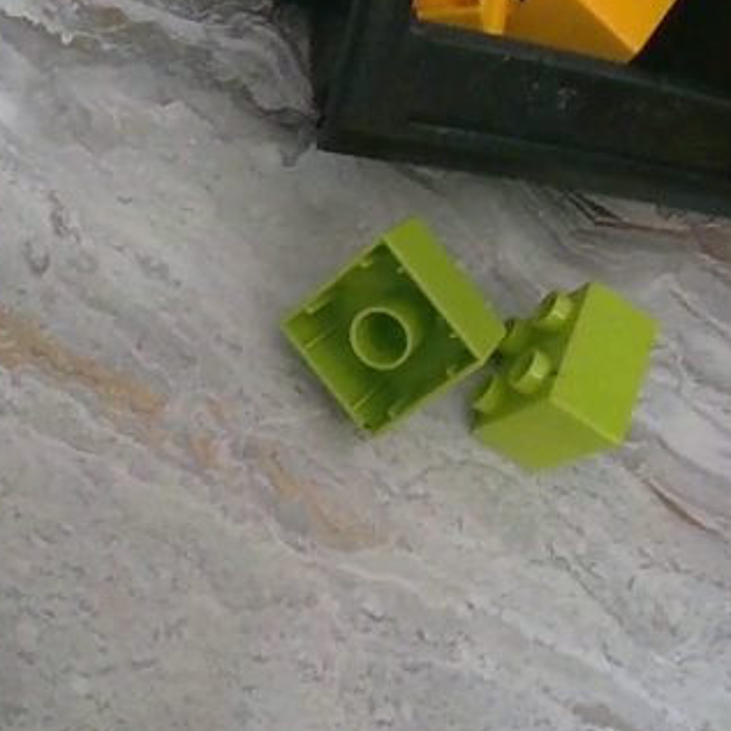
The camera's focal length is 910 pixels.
[request] Knock the yellow-orange lego at pixel column 600, row 1 into the lime green brick at pixel column 399, row 329: which way does the lime green brick at pixel column 399, row 329 go on camera, right or left?
[reply] Left
[request] If the yellow-orange lego at pixel column 600, row 1 rolls and bumps the lime green brick at pixel column 399, row 329, does the lime green brick at pixel column 399, row 329 get pushed left or right as the camera sees it?
[reply] Left
[request] A caption banner slides in from one edge of the photo. From which edge, bottom or top, must it come to cover the yellow-orange lego at pixel column 600, row 1 before the lime green brick at pixel column 399, row 329?
[reply] Top
